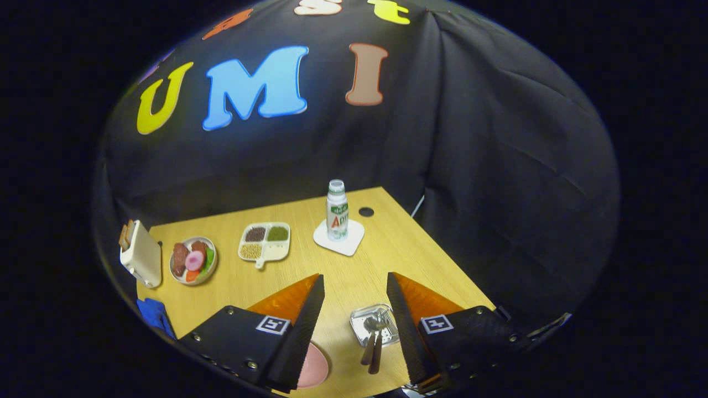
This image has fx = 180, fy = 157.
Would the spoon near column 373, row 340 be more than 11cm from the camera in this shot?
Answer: Yes
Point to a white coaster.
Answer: column 343, row 243
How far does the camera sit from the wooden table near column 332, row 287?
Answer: Roughly 38.8cm from the viewpoint.
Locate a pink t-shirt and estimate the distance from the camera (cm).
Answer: The camera can't see the pink t-shirt from here.
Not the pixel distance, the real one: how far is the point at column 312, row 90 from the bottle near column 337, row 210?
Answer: I'd say 46.4cm.
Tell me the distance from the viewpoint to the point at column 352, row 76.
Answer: Maybe 49.2cm.
